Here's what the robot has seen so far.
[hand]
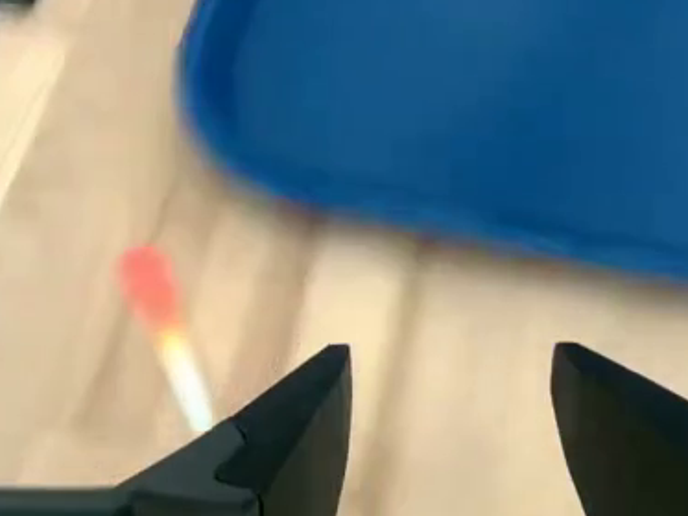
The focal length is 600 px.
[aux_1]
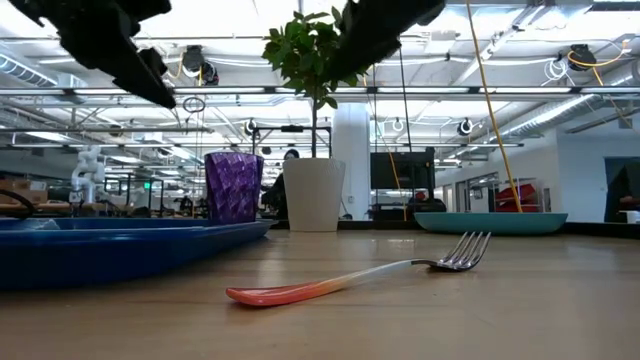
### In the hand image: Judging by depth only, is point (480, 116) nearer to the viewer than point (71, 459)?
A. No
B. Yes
A.

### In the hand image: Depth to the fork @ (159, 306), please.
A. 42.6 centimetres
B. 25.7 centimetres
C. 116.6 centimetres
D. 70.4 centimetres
B.

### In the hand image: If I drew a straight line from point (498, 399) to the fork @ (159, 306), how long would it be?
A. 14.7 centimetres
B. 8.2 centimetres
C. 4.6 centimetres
A.

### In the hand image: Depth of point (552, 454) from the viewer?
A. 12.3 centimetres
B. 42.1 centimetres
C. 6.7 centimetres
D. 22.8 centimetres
D.

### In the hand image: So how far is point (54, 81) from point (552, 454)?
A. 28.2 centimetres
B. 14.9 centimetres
A.

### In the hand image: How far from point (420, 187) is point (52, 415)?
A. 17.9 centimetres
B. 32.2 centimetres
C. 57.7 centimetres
A.

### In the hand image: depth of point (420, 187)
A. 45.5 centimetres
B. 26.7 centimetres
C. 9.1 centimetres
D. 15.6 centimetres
B.

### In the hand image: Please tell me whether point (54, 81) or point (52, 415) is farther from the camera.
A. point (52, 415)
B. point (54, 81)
B.

